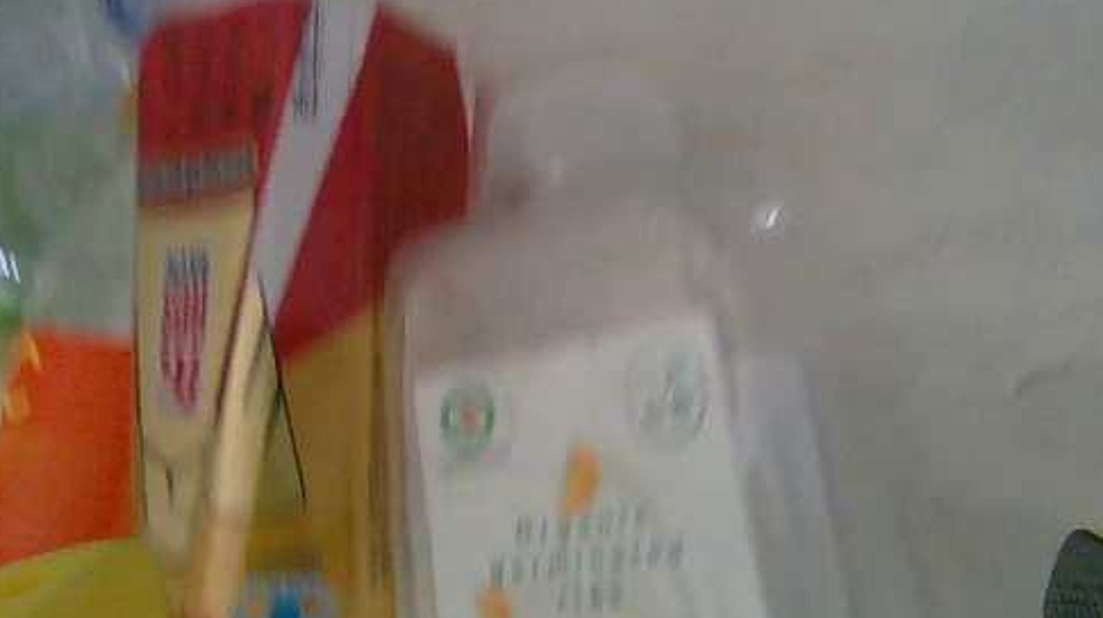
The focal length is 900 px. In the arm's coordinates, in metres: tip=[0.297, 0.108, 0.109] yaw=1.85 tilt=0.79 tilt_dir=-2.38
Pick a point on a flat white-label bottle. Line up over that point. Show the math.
Flat white-label bottle: at (603, 562)
Going straight down, the gripper lands at: (747, 539)
Gap right in the picture ≈ -0.024 m
Gap up in the picture ≈ -0.005 m
Picture right, in the arm's axes = (cos(yaw), sin(yaw)) = (cos(1.85), sin(1.85)) = (-0.276, 0.961)
Picture up, in the arm's axes = (-sin(yaw), cos(yaw)) = (-0.961, -0.276)
Move = gap right · picture right + gap up · picture up = -0.024 · (-0.276, 0.961) + (-0.005) · (-0.961, -0.276) = (0.011, -0.022) m
Target = tip + move = (0.297, 0.108) + (0.011, -0.022) = (0.308, 0.086) m
Length of the move = √(0.011² + (-0.022)²) = 0.025 m
Lined up to begin with (within 0.02 m)? 0.025 ≥ 0.02, so no
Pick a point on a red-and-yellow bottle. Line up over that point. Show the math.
Red-and-yellow bottle: at (262, 335)
Going straight down, the gripper lands at: (747, 539)
Gap right in the picture ≈ -0.093 m
Gap up in the picture ≈ 0.037 m
Picture right, in the arm's axes = (cos(yaw), sin(yaw)) = (cos(1.85), sin(1.85)) = (-0.276, 0.961)
Picture up, in the arm's axes = (-sin(yaw), cos(yaw)) = (-0.961, -0.276)
Move = gap right · picture right + gap up · picture up = -0.093 · (-0.276, 0.961) + 0.037 · (-0.961, -0.276) = (-0.010, -0.100) m
Target = tip + move = (0.297, 0.108) + (-0.010, -0.100) = (0.287, 0.008) m
Length of the move = √((-0.010)² + (-0.100)²) = 0.100 m
Lined up to begin with (within 0.02 m)? 0.100 ≥ 0.02, so no
